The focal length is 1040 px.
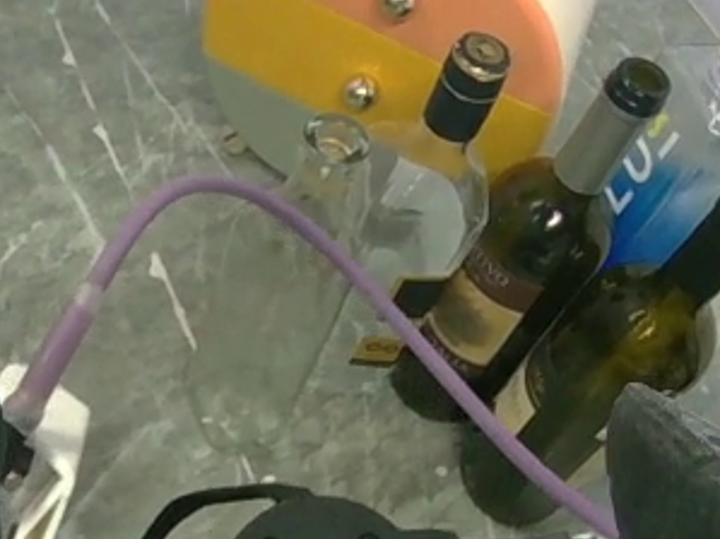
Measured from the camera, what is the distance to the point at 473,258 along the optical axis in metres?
0.56

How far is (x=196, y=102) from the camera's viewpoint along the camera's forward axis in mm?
783

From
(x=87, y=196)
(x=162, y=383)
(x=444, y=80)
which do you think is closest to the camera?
(x=444, y=80)

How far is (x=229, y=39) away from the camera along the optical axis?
2.169ft

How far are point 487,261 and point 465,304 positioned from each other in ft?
0.12

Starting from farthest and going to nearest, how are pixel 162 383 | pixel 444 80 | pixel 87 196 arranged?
pixel 87 196
pixel 162 383
pixel 444 80

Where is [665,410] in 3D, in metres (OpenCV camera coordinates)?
(0.037, 0.017, 0.125)

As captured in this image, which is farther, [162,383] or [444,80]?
[162,383]

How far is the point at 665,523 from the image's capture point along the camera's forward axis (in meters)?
0.12

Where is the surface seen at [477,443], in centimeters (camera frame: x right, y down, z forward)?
(7.4, 10.9, 65.3)

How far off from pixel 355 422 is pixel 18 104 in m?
0.33

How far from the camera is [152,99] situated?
0.77m

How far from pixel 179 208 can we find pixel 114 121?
0.09 m

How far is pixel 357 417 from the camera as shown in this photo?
67.0 cm

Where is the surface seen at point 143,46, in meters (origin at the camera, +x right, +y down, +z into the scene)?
(-0.167, -0.172, 0.799)

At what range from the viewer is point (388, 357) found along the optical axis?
64.7 cm

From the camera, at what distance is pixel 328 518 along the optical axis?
0.28 m

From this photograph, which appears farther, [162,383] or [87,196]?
[87,196]

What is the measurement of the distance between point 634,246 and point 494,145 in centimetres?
12.0

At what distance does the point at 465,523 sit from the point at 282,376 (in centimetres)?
16.0

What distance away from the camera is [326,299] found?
20.49 inches

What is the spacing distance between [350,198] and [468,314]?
5.90 inches
